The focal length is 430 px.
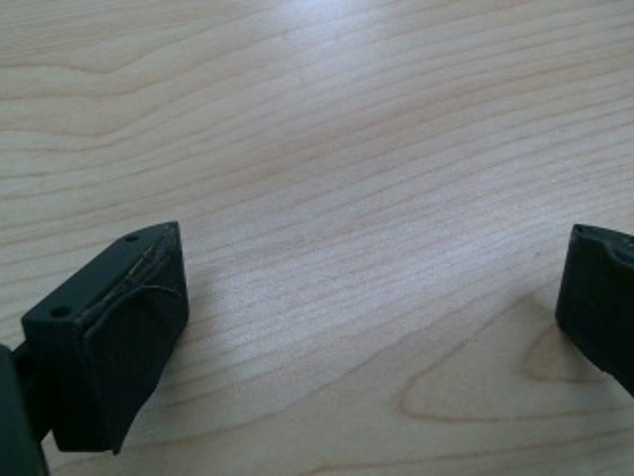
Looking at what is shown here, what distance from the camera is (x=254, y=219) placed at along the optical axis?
110mm

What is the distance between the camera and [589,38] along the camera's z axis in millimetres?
135

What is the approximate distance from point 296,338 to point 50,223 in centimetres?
7.0

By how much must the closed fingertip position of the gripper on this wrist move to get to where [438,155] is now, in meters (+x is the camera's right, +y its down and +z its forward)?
(0.020, -0.030, 0.003)

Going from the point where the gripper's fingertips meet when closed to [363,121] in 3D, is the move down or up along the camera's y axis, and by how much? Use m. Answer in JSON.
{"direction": "up", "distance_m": 0.041}

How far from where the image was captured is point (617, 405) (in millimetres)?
88

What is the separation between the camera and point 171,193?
114 mm

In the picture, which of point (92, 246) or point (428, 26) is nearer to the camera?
point (92, 246)

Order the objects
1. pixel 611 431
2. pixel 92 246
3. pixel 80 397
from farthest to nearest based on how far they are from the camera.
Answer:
pixel 92 246
pixel 611 431
pixel 80 397

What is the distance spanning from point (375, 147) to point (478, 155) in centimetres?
2.8

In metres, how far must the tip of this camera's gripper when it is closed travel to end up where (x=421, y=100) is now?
0.05

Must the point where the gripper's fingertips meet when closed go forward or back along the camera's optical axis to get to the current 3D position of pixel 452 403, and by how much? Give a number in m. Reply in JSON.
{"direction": "back", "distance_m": 0.024}

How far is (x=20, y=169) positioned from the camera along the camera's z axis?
119 millimetres

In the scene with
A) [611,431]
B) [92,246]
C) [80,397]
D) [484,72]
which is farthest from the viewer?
[484,72]

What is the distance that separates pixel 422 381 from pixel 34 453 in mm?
70

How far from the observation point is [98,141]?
0.401 feet

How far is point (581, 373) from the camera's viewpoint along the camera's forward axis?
0.299 feet

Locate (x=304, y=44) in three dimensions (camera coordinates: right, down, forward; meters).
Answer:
(-0.004, -0.061, 0.136)

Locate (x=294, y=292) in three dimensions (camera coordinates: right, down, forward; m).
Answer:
(-0.005, 0.013, 0.101)

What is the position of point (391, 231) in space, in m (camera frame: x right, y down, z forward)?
(0.019, -0.002, 0.107)

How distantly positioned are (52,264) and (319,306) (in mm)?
66

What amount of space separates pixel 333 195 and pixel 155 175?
4.8cm

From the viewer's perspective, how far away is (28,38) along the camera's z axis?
0.463 feet

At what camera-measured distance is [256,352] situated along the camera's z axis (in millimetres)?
96

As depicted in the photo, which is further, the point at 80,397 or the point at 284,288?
the point at 284,288

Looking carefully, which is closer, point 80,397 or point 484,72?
point 80,397

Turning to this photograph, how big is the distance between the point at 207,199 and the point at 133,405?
0.184 ft
